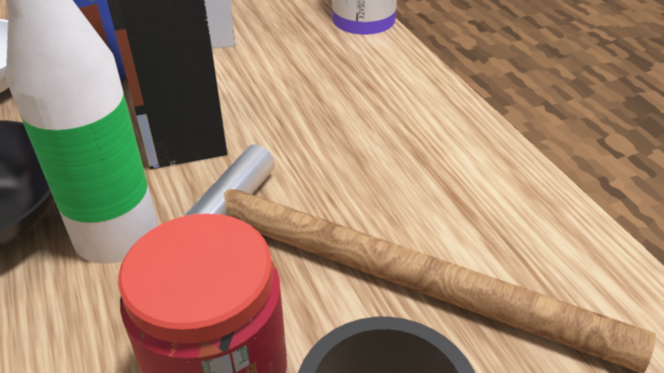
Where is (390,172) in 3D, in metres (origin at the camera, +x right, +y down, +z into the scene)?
(0.046, -0.012, 0.513)

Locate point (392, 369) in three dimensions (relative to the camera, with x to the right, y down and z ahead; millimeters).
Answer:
(35, 105, 369)

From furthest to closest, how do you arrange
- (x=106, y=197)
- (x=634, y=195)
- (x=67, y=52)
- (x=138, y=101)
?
(x=634, y=195) > (x=138, y=101) > (x=106, y=197) > (x=67, y=52)

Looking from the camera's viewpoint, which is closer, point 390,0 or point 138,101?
point 138,101

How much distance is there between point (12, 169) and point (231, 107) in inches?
7.34

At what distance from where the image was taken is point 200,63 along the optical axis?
468 millimetres

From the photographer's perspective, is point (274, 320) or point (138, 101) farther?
point (138, 101)

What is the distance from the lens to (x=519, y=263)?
44.1 cm

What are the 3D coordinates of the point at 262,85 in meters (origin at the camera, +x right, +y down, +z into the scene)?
(-0.065, -0.095, 0.607)

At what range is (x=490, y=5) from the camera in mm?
2168

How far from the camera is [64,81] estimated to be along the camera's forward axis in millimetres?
350

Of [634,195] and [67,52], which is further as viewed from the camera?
[634,195]

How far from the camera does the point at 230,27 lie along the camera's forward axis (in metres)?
0.646

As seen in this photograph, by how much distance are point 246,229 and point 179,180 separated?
0.631 feet

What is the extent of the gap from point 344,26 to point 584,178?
1.024m

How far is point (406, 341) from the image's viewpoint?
348 millimetres

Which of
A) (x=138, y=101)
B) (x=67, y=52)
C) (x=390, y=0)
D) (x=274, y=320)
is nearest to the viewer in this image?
(x=274, y=320)

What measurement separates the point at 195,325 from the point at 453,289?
17.5cm

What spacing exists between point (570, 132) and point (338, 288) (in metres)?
1.376

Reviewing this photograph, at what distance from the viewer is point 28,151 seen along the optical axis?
0.494 m

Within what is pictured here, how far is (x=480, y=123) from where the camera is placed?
560 mm

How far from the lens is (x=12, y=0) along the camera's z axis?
0.330 meters

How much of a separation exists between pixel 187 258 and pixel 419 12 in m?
1.953
